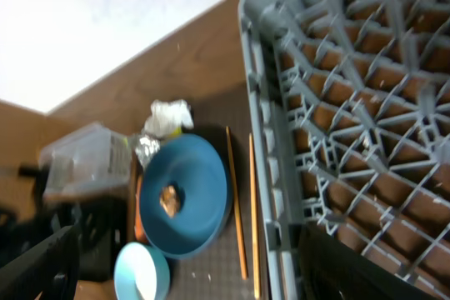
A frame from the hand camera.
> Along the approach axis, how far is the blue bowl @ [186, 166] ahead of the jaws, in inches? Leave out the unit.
15.0
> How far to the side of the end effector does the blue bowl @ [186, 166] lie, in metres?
0.013 left
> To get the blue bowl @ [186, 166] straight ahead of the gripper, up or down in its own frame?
down
